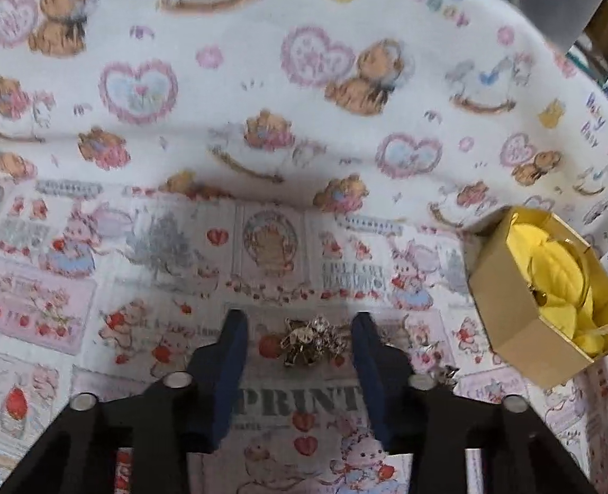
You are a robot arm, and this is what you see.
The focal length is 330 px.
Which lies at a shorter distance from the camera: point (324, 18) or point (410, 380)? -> The nearer to the camera, of point (324, 18) and point (410, 380), is point (410, 380).
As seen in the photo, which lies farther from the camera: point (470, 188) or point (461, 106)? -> Comparing how far point (470, 188) and point (461, 106) are from the camera, the farther is point (470, 188).
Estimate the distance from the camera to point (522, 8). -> In camera coordinates, point (522, 8) has a depth of 4.1 inches.
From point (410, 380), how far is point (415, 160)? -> The distance separating point (410, 380) and point (415, 160) is roughly 4.7 inches.
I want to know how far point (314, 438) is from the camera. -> The distance from the camera to point (314, 438) comes out to 4.4 inches.
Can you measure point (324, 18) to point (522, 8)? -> Taking depth into account, point (324, 18) and point (522, 8) are 4.4 inches apart.
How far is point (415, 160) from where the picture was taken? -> Measured from the camera, point (415, 160) is 6.2 inches away.
